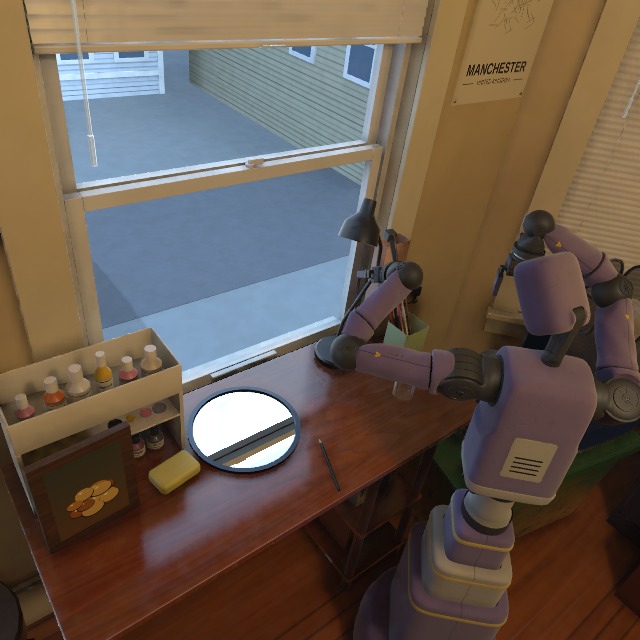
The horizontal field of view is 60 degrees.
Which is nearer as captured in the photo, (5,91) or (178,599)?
(5,91)

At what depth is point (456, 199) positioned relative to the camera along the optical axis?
193.7 cm

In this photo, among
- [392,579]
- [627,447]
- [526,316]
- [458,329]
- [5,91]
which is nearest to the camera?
[5,91]

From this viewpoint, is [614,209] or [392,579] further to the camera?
[614,209]

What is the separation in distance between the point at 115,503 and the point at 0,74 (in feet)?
2.817

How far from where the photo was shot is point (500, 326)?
2361mm

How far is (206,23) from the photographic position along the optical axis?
3.579 ft

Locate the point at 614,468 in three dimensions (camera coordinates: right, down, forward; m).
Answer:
(1.354, 0.683, 2.544)

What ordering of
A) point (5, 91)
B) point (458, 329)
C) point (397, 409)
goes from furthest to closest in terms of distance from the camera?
point (458, 329)
point (397, 409)
point (5, 91)

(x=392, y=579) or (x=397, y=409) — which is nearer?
(x=397, y=409)

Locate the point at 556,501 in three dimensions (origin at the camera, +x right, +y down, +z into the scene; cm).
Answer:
(89.1, 68.4, 208.5)

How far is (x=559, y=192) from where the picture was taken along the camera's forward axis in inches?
78.28

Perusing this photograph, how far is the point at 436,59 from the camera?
148.4 cm

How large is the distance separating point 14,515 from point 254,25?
4.456ft

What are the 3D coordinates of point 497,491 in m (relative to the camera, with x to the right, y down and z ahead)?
(0.384, 0.371, 1.197)

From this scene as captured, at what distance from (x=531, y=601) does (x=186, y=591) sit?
1.422 metres

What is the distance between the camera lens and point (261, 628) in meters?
1.808

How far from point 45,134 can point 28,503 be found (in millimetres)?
800

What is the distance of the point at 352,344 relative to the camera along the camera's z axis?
117.6 centimetres

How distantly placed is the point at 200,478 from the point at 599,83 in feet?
5.567

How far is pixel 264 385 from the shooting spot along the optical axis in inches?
64.00

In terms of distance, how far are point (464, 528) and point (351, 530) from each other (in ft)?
2.187

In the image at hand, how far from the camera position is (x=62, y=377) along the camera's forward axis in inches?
49.31
